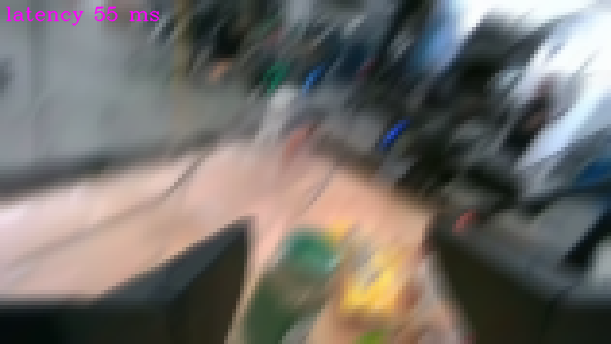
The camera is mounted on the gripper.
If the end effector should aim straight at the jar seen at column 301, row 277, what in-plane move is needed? left by 0.6 in / down by 3.1 in
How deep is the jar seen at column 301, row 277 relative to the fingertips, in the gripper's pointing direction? 2.9 in
